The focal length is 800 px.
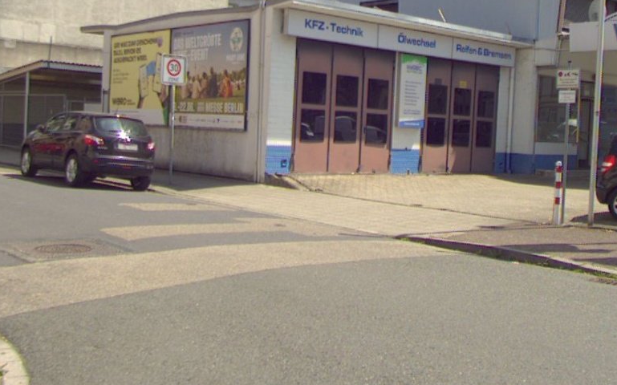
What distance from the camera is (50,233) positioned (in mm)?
10063

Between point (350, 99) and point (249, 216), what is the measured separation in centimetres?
1098

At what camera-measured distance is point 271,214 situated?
13.5 meters

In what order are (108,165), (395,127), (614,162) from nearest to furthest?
(614,162), (108,165), (395,127)

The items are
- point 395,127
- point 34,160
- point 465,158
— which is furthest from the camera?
point 465,158

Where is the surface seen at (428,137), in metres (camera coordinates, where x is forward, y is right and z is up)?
(22.10, 3.33, 1.48)

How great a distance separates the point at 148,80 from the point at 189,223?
475 inches

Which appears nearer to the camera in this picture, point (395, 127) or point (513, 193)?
point (513, 193)

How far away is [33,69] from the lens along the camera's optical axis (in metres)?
30.7

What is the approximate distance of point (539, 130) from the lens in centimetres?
2426

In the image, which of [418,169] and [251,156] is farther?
[418,169]

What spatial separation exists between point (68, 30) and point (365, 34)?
65.1 feet

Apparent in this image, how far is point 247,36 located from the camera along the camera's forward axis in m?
18.9

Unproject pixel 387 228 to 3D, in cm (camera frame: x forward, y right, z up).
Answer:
(1251, 124, -53)

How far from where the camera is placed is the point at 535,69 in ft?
78.6

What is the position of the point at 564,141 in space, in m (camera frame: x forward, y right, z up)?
(25.23, 8.13, 1.57)

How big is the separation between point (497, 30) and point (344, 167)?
6403mm

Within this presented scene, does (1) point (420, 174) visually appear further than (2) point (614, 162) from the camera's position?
Yes

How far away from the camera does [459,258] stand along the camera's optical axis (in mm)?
9529

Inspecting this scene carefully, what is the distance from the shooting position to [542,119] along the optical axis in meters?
28.0

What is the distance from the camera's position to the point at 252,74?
1890 centimetres

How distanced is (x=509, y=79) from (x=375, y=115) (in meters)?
4.89

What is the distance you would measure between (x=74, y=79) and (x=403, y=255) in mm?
26505
